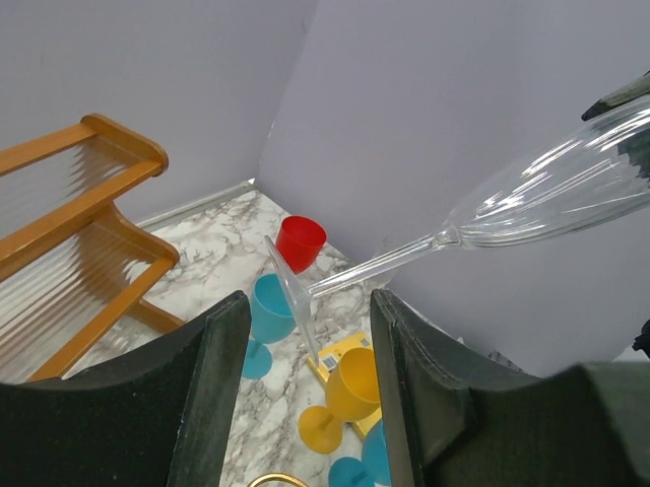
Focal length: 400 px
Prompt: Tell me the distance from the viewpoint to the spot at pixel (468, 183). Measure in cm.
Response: 81.0 cm.

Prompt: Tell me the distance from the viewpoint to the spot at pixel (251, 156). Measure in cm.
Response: 99.8 cm.

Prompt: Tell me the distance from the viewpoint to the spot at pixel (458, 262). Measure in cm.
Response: 88.3 cm.

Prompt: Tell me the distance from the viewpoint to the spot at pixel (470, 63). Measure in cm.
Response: 72.9 cm.

